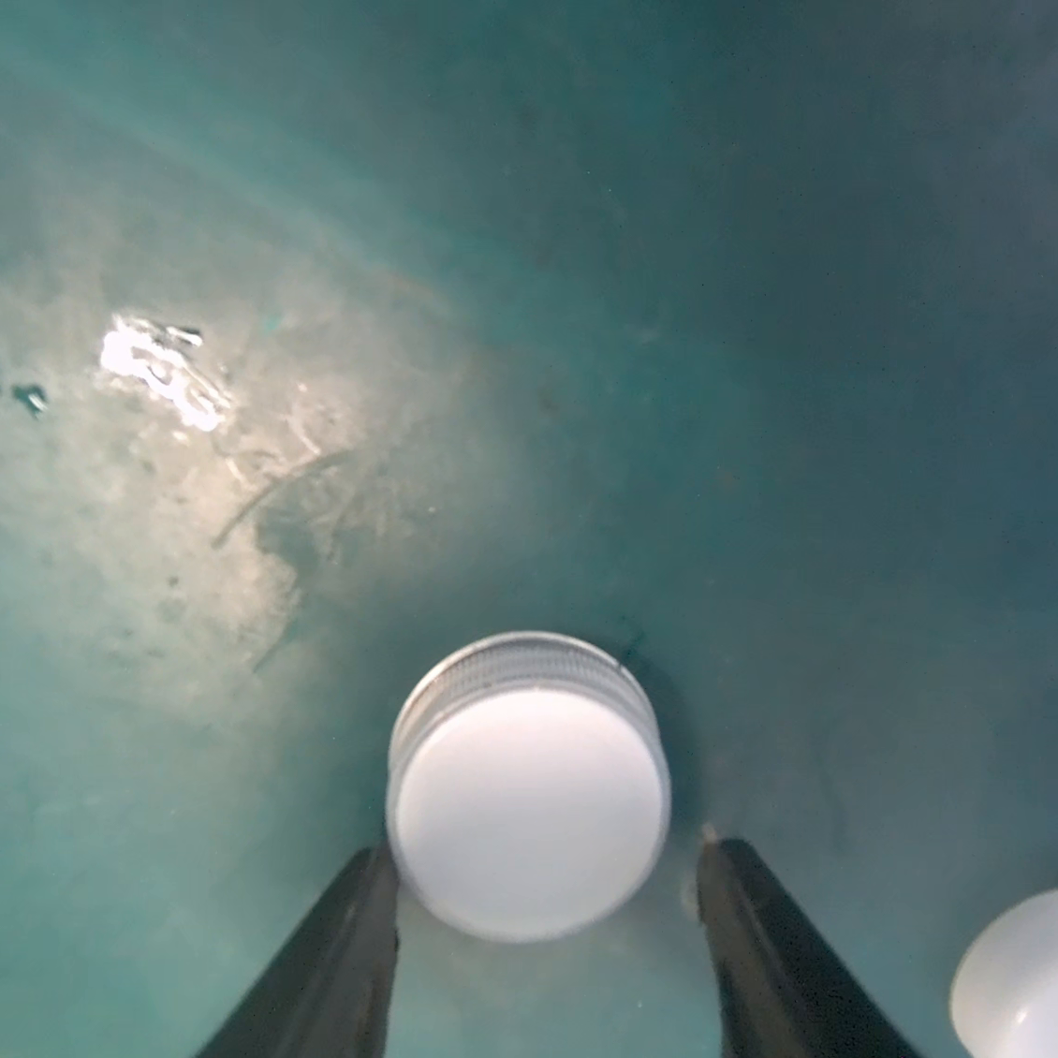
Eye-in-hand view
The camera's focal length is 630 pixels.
The real-world width of the white cap at [528, 774] is close to 3.8 cm.
The depth of the white cap at [528, 774] is 8.4 cm.
